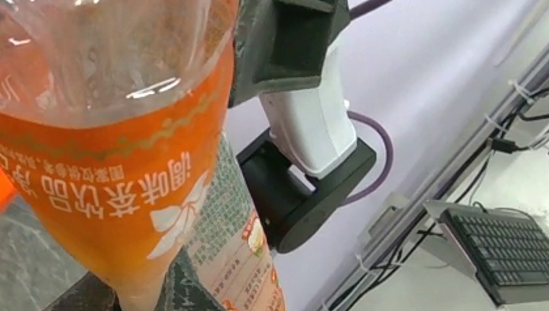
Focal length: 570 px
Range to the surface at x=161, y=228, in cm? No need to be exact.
9
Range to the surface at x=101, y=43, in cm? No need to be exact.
8
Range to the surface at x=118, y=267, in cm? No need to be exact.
9
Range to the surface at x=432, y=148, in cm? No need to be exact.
96
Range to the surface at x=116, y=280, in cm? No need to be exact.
10
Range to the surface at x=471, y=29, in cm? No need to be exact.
88
